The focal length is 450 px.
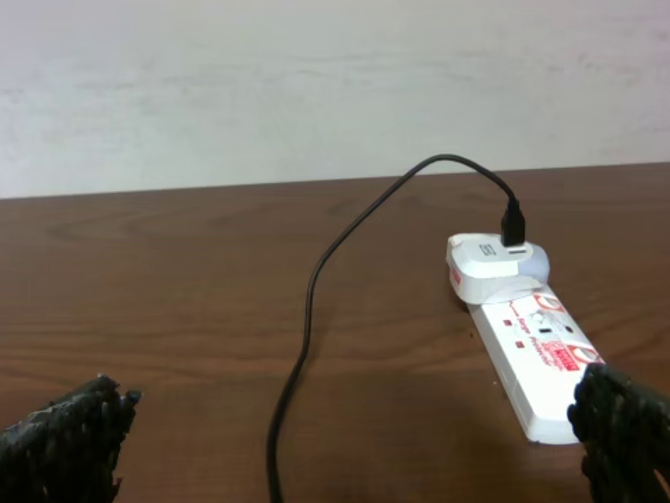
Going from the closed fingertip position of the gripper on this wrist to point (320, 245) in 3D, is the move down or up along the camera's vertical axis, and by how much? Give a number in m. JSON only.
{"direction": "up", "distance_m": 0.041}

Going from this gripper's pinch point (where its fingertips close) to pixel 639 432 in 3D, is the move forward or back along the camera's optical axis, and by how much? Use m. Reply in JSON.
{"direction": "back", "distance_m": 0.021}

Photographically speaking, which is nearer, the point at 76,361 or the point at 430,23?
the point at 76,361

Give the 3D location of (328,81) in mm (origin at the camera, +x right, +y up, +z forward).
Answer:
(-8, 207, 550)

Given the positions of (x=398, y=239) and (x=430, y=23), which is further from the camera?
(x=430, y=23)

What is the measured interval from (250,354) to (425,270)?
0.179 meters

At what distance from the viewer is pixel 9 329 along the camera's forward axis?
15.04 inches

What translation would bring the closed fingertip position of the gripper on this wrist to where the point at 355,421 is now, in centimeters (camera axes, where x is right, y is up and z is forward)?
(1.3, -7.2, 18.9)

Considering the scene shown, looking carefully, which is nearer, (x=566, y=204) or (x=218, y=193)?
(x=566, y=204)

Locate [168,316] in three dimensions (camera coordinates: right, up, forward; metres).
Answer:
(-0.142, -0.055, 0.385)

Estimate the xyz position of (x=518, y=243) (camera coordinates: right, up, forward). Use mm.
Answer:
(139, 6, 341)

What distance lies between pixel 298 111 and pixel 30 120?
0.336 m

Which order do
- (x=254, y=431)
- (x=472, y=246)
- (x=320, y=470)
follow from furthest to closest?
(x=472, y=246)
(x=254, y=431)
(x=320, y=470)

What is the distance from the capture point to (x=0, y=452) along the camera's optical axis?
0.067 m

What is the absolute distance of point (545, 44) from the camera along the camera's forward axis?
0.533m

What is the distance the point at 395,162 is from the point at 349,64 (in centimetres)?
13.9

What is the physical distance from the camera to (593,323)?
0.351m

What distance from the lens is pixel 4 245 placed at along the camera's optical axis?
0.507 meters

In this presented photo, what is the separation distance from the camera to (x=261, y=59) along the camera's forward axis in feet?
1.752

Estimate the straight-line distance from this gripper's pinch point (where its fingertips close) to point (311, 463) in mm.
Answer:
188

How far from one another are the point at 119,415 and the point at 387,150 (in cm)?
54.2

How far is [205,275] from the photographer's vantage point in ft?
1.424

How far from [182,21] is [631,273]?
0.533 metres

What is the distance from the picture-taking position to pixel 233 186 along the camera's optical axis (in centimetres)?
61.3

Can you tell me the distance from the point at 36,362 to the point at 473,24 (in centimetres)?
55.1

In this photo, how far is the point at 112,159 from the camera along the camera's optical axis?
59.3 cm

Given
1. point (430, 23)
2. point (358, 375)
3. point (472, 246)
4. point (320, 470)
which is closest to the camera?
point (320, 470)
